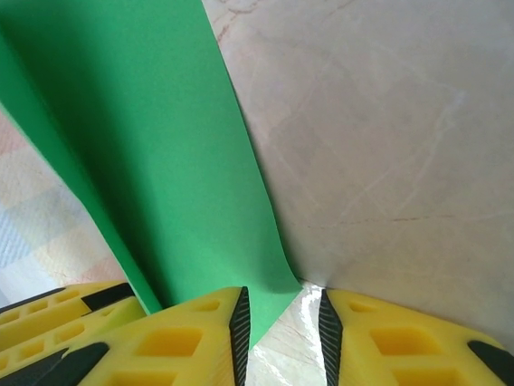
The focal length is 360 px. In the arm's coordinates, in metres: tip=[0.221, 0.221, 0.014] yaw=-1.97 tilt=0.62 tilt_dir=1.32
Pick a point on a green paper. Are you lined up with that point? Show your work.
Green paper: at (113, 78)
Spot straight below the gripper: (294, 291)
Error right in the picture ≈ -0.060 m
Error up in the picture ≈ 0.050 m
Picture right, in the arm's axes = (cos(yaw), sin(yaw)) = (cos(-1.97), sin(-1.97)) = (-0.389, -0.921)
Picture up, in the arm's axes = (-sin(yaw), cos(yaw)) = (0.921, -0.389)
Move = error right × picture right + error up × picture up = -0.060 × (-0.389, -0.921) + 0.050 × (0.921, -0.389) = (0.069, 0.036) m
Target = tip + move = (0.221, 0.221) + (0.069, 0.036) = (0.290, 0.257) m
Distance to move = √(0.069² + 0.036²) = 0.078 m
Lined up (within 0.02 m)? 0.078 ≥ 0.02, so no
